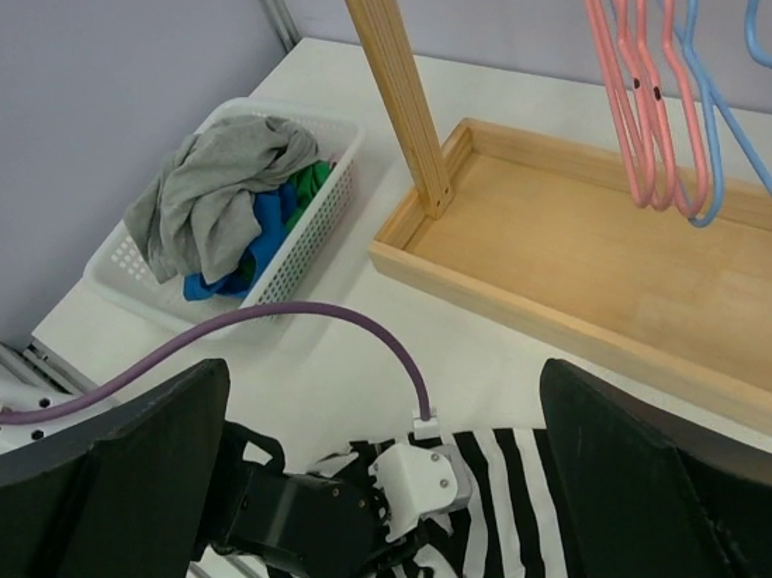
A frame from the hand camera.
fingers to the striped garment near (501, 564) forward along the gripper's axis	2 in
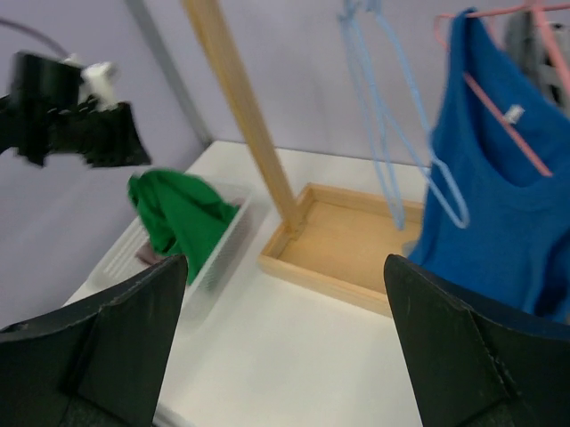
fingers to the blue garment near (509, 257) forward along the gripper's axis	6 in
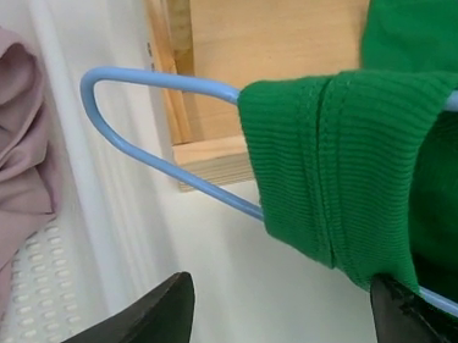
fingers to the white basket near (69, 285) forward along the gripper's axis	5 in
